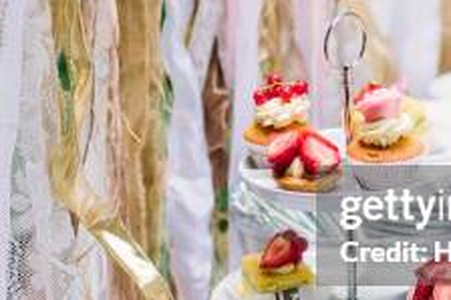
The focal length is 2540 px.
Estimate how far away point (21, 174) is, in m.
1.859
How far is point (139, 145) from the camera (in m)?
2.110
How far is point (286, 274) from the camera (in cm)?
194.5
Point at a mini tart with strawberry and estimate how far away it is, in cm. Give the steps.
Position in the image: (385, 125)
Edge pixels: (371, 83), (399, 160)
Span in pixels = sqrt((399 - 371)^2 + (160 - 83)^2) = 82 px
Physical span: about 6.3 cm
Distance = focal length * physical span / span in pixels = 2540 * 6.3 / 82 = 195.1 cm
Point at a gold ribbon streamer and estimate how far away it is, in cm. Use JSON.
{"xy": [75, 91], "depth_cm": 194.8}
